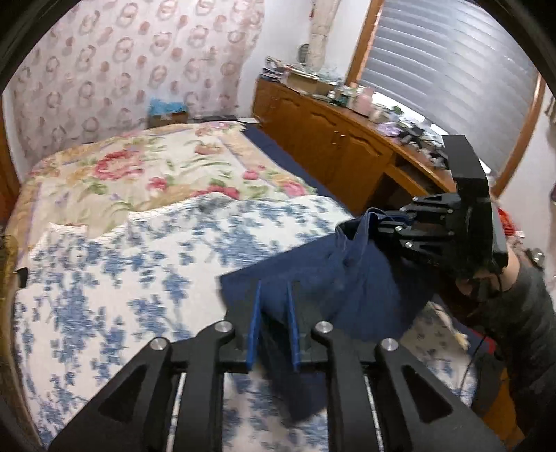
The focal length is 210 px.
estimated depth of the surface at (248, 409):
0.138 metres
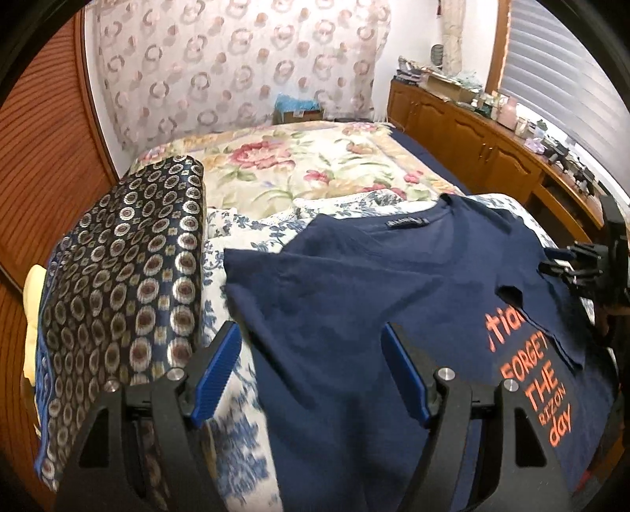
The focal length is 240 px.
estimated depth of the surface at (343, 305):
0.188 metres
